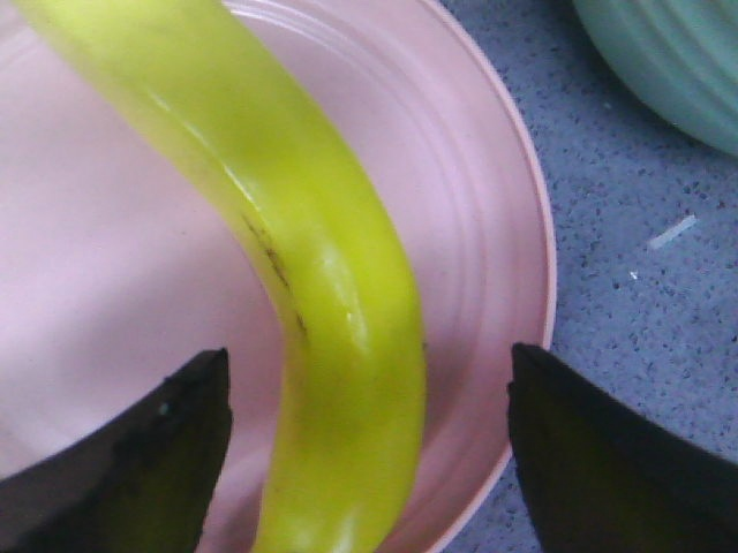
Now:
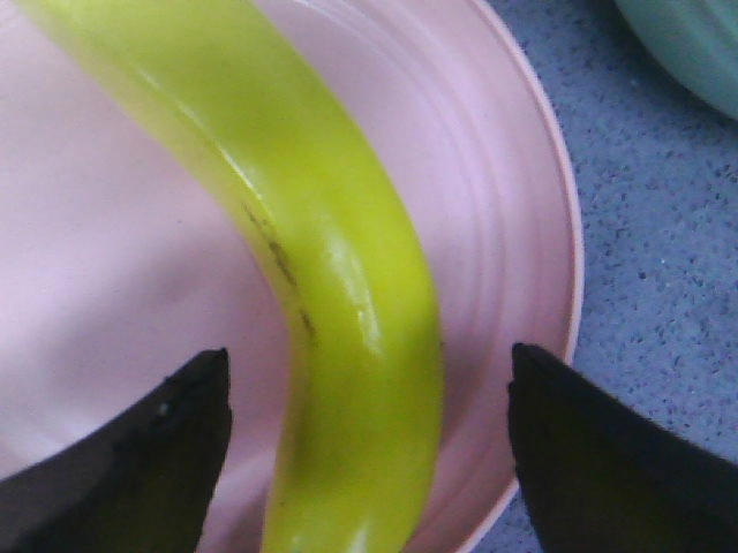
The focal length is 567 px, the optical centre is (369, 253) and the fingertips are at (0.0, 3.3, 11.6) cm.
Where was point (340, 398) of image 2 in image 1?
[331, 396]
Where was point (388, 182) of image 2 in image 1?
[374, 195]
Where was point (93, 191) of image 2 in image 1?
[104, 205]
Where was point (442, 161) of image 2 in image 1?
[427, 178]
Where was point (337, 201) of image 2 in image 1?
[328, 212]
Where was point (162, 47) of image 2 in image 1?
[172, 75]
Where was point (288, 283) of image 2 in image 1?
[284, 288]
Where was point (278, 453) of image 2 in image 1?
[273, 449]
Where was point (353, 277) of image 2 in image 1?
[343, 282]
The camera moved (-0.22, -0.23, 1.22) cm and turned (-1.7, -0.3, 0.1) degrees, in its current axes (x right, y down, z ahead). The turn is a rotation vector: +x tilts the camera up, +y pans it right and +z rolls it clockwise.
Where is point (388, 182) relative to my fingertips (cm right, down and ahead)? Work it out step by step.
Match in image 1: (374, 195)
Lens distortion: small
Corrected for the turn = (374, 195) rotated by (1.7, 0.3, -0.1) degrees = (377, 178)
Shift in x = 377 - 388 = -11 px
Pixels from centre = 377 - 369 = 8 px
Depth = (focal length * move right - pixels from centre * move ahead) / shift = (567 * (-0.22) - 8 * 1.22) / (-11) = (-124.74 - 9.76) / (-11) = -134.5 / (-11) = 12.2 cm
Right of the camera = (x - centre x) * depth / focal length = (388 - 369) * 12.2 / 567 = 0.4 cm
Down from the camera = (y - centre y) * depth / focal length = (182 - 253) * 12.2 / 567 = -1.5 cm
From the fingertips = (right, down, depth) - fingertips = (0.4, -1.5, 12.2) - (0.0, 3.3, 11.6) = (0.4, -4.8, 0.6) cm
Would closing now pinch that exact spot? no
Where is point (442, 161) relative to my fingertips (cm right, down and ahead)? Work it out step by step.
Match in image 1: (427, 178)
Lens distortion: small
Corrected for the turn = (427, 178) rotated by (1.7, 0.3, -0.1) degrees = (430, 161)
Shift in x = 430 - 442 = -12 px
Pixels from centre = 430 - 369 = 61 px
Depth = (focal length * move right - pixels from centre * move ahead) / shift = (567 * (-0.22) - 61 * 1.22) / (-12) = (-124.74 - 74.42) / (-12) = -199.16 / (-12) = 16.6 cm
Right of the camera = (x - centre x) * depth / focal length = (442 - 369) * 16.6 / 567 = 2.1 cm
Down from the camera = (y - centre y) * depth / focal length = (161 - 253) * 16.6 / 567 = -2.7 cm
From the fingertips = (right, down, depth) - fingertips = (2.1, -2.7, 16.6) - (0.0, 3.3, 11.6) = (2.1, -6.0, 5.0) cm
Would closing now pinch that exact spot? no
